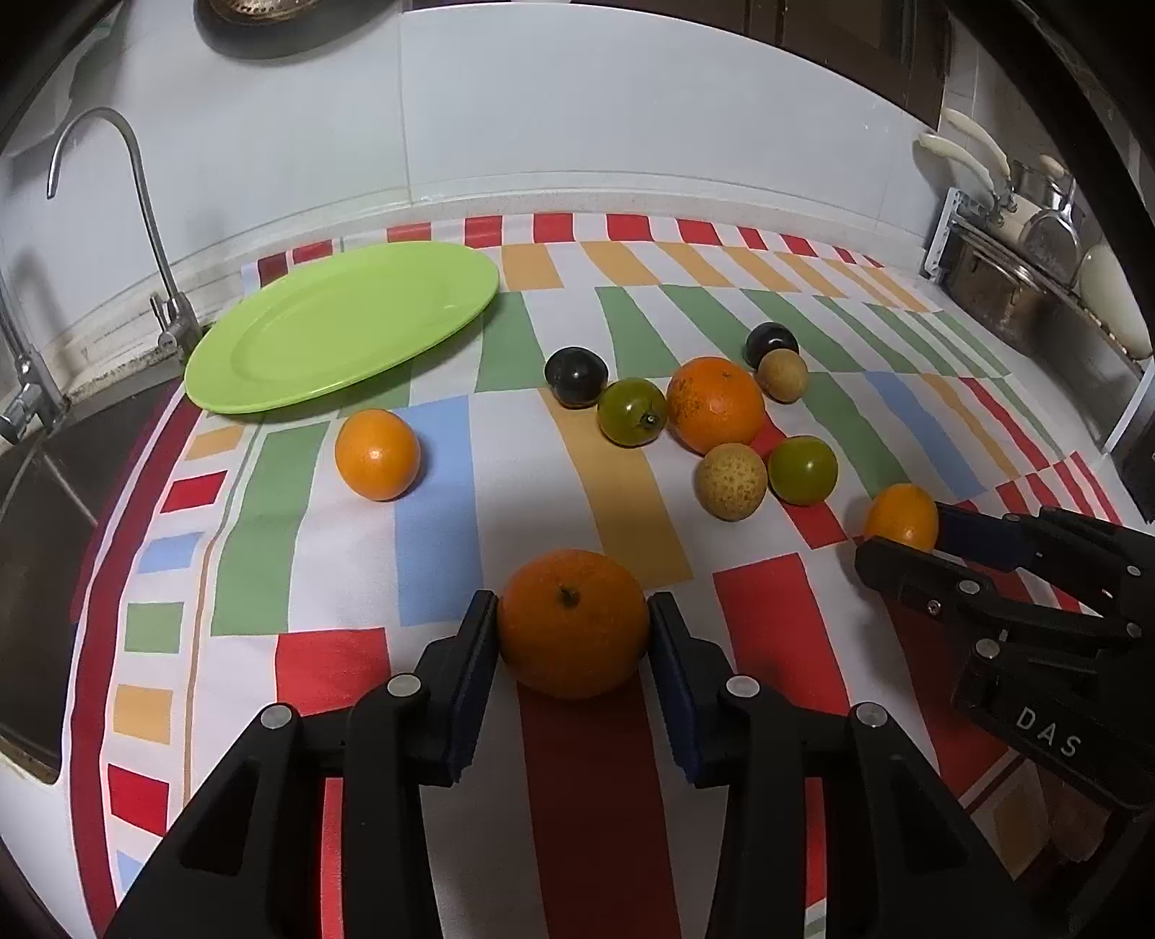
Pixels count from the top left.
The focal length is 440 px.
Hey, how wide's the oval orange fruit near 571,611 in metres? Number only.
0.037

